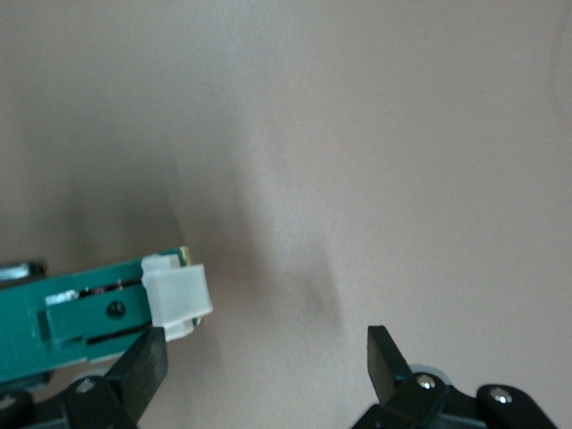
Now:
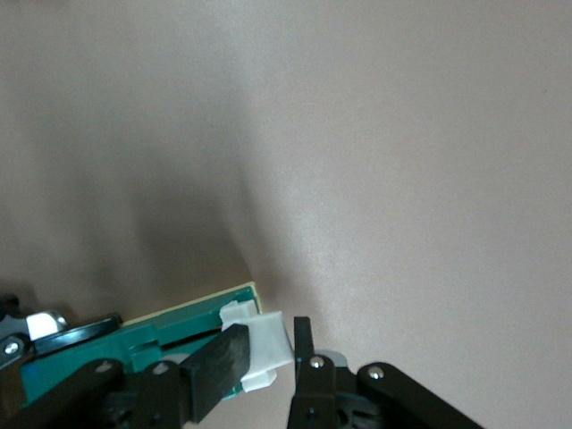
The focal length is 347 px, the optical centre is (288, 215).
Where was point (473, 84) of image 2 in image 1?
[416, 77]
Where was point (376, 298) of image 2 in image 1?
[309, 274]
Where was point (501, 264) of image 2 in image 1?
[434, 250]
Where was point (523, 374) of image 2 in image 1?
[448, 358]
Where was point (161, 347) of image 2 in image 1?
[77, 298]
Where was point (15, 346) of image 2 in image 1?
out of view
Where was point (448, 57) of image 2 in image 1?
[394, 50]
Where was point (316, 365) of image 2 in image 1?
on the gripper
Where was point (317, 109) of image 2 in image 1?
[265, 86]
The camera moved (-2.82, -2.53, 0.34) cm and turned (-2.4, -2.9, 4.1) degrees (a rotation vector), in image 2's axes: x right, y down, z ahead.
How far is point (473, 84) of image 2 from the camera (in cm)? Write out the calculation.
Same point in image 1: (416, 77)
Lens distortion: small
Corrected for the turn = (416, 77) rotated by (2.4, 2.9, -4.1) degrees = (428, 47)
Disparity in x = 428 - 473 = -45 px
Pixels from centre = 428 - 288 = 140 px
Depth = (focal length * move right - pixels from centre * move ahead) / disparity = (347 * (-2.82) - 140 * 0.34) / (-45) = (-978.54 - 47.6) / (-45) = -1026.14 / (-45) = 22.8 cm
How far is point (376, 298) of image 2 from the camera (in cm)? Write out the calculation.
Same point in image 1: (309, 274)
Lens distortion: small
Corrected for the turn = (309, 274) rotated by (2.4, 2.9, -4.1) degrees = (330, 257)
Disparity in x = 330 - 376 = -46 px
Pixels from centre = 330 - 288 = 42 px
Depth = (focal length * move right - pixels from centre * move ahead) / disparity = (347 * (-2.82) - 42 * 0.34) / (-46) = (-978.54 - 14.28) / (-46) = -992.82 / (-46) = 21.6 cm
